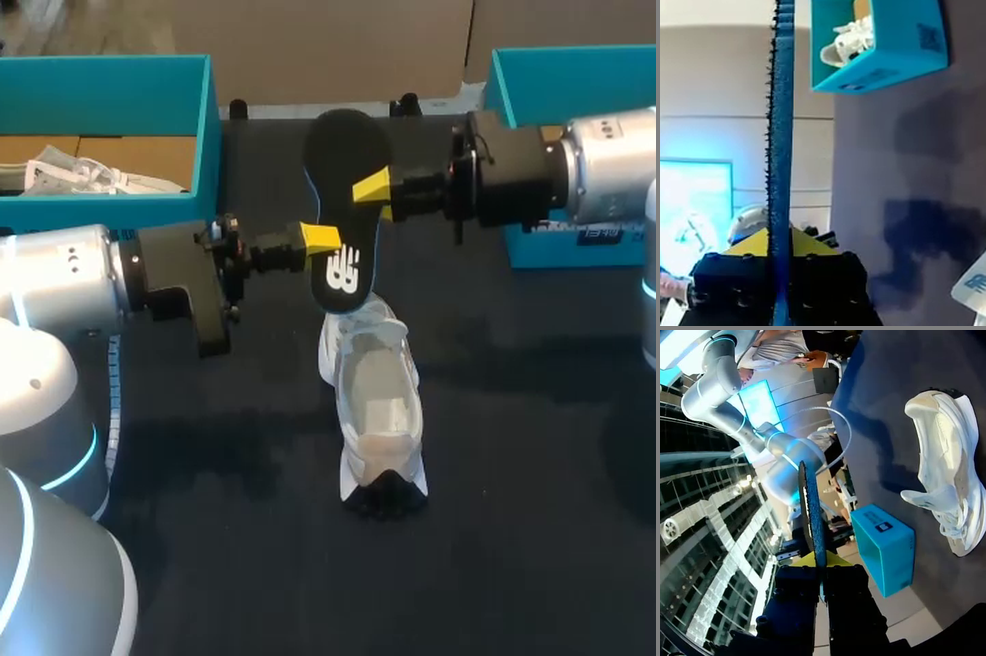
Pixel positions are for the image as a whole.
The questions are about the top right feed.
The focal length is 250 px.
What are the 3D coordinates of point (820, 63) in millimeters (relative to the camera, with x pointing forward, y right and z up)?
(654, -1, 270)

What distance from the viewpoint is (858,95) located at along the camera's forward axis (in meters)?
0.70

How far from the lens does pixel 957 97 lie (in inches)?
13.48

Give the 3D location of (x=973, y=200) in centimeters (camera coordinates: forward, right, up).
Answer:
(31.9, 22.0, -5.8)

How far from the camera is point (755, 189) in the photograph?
197.8cm

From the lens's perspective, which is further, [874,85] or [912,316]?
[874,85]

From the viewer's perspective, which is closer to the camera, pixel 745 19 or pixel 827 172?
pixel 745 19

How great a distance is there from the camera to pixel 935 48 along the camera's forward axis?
336 mm

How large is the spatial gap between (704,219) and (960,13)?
181.1cm

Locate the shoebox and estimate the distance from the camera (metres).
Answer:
(873, 9), 0.299 metres

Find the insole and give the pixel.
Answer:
[781, 105]

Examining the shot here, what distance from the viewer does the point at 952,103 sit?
355mm

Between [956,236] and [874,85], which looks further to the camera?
[874,85]

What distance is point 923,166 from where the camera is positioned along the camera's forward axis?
437 mm

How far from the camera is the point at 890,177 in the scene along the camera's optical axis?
1.807 feet

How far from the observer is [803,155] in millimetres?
2006

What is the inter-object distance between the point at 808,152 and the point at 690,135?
94.0cm

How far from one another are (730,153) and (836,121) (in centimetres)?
124.5

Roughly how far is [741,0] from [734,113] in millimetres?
838
